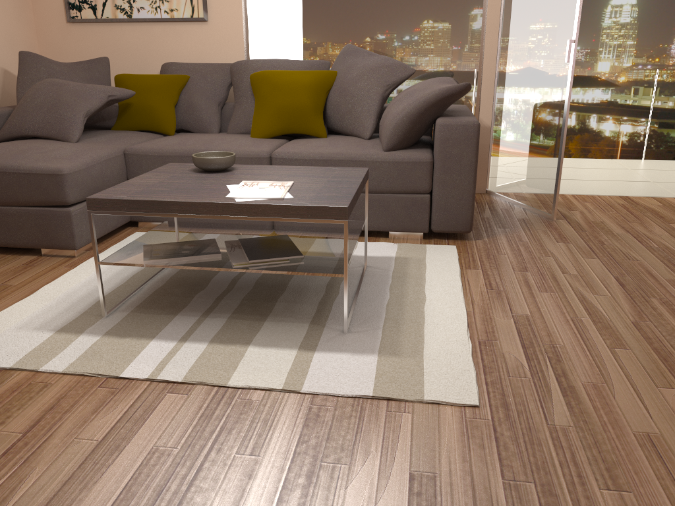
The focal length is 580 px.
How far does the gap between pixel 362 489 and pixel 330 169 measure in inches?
71.3

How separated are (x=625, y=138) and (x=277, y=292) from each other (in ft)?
22.9

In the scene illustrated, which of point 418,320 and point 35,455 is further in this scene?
point 418,320

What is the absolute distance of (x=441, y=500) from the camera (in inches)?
61.2

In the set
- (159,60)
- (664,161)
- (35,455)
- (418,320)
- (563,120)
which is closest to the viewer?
(35,455)

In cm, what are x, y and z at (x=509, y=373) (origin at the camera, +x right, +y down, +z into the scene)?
(64, 45, 217)

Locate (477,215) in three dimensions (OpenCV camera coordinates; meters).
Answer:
(1.04, -0.28, 4.34)

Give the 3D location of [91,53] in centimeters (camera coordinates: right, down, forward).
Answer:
(-216, -176, 515)

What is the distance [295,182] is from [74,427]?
141 centimetres

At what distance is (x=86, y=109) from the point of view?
391 centimetres

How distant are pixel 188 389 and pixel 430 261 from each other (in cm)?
170

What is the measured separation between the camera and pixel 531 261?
3.36 metres

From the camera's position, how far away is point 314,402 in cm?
200

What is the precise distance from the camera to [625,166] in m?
6.23

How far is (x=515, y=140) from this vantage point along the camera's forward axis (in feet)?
15.0

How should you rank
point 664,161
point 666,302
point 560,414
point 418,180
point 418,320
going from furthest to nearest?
point 664,161
point 418,180
point 666,302
point 418,320
point 560,414

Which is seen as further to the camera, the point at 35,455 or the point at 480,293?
the point at 480,293

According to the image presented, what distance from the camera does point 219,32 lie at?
16.2 feet

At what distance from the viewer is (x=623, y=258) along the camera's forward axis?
11.2 ft

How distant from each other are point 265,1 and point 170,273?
2.78 metres

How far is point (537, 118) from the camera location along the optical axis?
168 inches

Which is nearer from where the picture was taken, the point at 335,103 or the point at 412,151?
the point at 412,151

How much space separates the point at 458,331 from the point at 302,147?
1.81m
